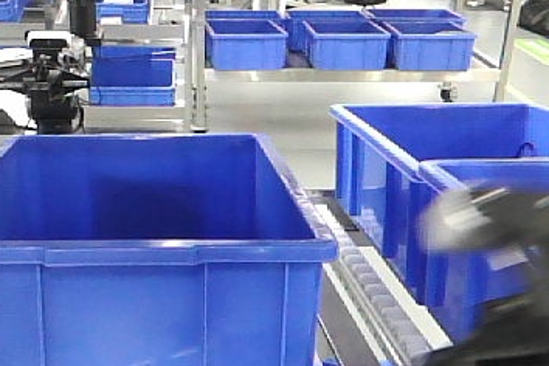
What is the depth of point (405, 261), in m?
0.940
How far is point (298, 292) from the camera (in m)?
0.633
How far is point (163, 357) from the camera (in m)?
0.653
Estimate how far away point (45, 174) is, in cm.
105.0
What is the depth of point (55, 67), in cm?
133.5
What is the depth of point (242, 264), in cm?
62.1
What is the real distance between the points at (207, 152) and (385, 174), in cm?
24.2
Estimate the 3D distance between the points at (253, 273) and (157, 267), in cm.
8.0
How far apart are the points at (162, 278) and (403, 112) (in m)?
0.792
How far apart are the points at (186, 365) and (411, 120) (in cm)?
79.6
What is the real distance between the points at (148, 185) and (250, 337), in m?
0.453
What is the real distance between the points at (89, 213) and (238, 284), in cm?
47.8
